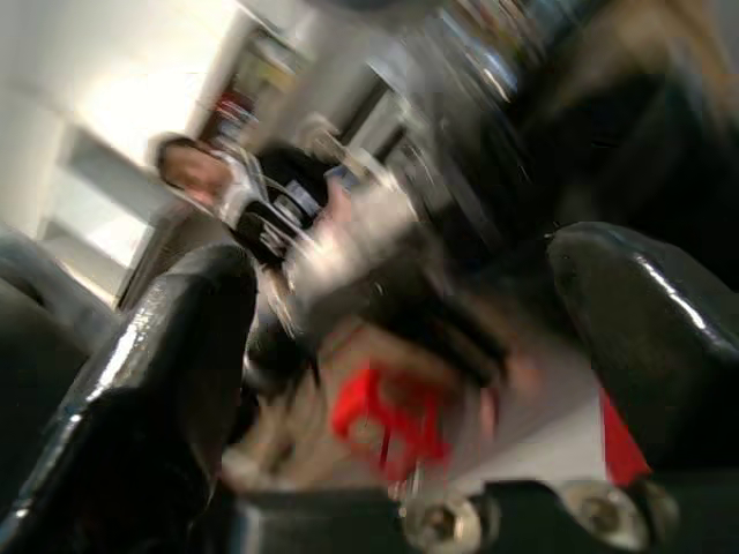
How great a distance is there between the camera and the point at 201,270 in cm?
7.5

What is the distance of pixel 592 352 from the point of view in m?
0.088

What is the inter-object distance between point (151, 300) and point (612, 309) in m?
0.074

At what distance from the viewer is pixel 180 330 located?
6.4 cm

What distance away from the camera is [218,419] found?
7.2 centimetres

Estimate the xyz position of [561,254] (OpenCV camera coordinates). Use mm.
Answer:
(39, -3, 95)

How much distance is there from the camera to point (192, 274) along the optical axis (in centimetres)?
7.3

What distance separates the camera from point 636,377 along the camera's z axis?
7.5 cm

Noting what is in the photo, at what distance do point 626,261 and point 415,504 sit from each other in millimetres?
51

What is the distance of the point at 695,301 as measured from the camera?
6.4 centimetres

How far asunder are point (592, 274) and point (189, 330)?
0.226 feet

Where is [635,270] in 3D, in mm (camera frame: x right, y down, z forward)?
(42, 0, 73)

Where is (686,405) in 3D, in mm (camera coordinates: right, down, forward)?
(44, 19, 65)

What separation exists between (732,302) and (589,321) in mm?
25

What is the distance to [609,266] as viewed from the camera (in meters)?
0.080

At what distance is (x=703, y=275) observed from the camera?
0.069m

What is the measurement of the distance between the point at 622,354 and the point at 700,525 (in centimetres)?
3.1

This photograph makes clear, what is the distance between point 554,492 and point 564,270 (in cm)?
5.1
